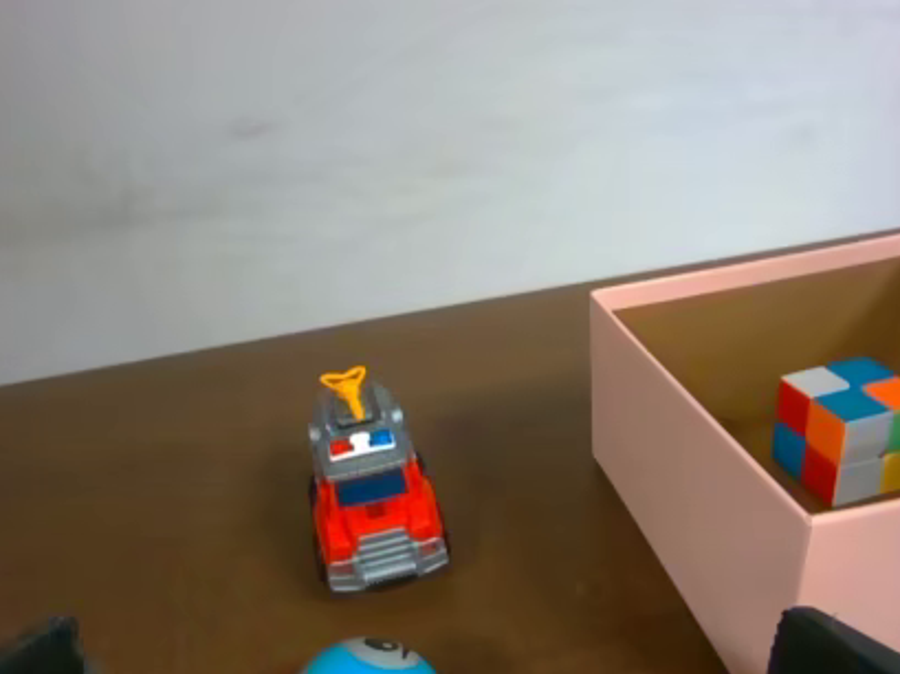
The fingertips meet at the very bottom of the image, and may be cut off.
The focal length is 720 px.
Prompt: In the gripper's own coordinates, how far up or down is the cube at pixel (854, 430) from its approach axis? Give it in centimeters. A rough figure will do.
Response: In the end effector's frame, the vertical correction needed to align with the cube at pixel (854, 430) is 9 cm down.

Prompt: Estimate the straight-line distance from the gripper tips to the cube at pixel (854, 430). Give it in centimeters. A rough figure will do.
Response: The fingertips are 31 cm from the cube at pixel (854, 430).

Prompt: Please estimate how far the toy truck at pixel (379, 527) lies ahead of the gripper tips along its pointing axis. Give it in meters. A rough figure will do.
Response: Approx. 0.20 m.

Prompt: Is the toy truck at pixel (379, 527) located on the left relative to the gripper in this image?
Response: Yes.

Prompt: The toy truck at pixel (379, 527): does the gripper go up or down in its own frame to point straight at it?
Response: In the gripper frame, pointing straight at the toy truck at pixel (379, 527) requires the gripper to move down.

